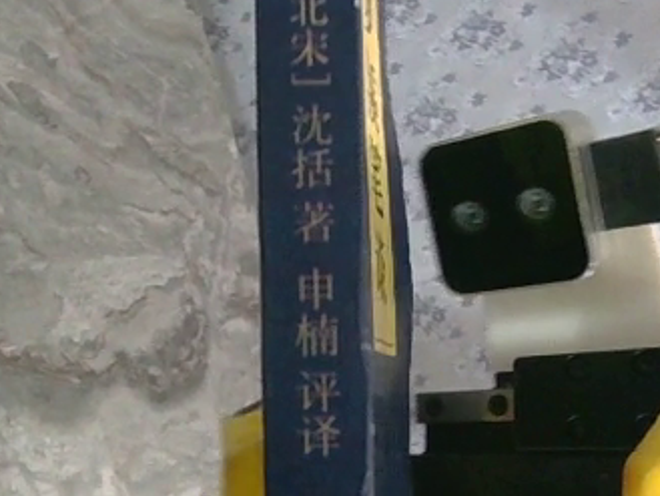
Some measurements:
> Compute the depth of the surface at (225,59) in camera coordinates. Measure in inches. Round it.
32 inches.
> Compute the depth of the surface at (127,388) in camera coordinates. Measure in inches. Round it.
19 inches.
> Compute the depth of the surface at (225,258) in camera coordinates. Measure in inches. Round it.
26 inches.
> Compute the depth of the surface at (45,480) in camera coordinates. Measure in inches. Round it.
15 inches.
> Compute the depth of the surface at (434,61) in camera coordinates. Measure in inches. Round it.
31 inches.
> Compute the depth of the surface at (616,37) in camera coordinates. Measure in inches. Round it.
29 inches.
